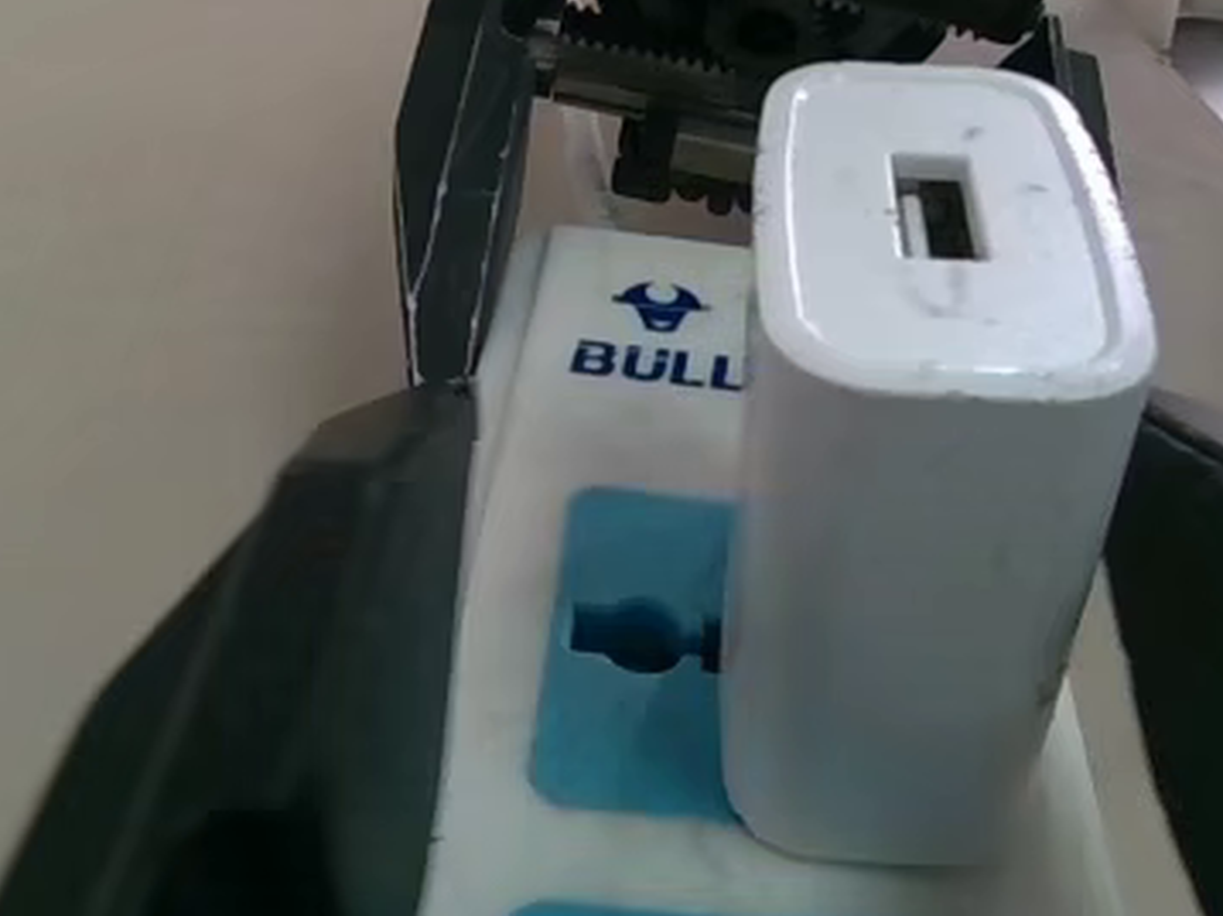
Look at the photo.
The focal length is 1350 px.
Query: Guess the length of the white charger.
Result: ~6.0 centimeters
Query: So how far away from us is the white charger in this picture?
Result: ~7.9 centimeters
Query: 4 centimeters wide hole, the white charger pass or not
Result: Yes
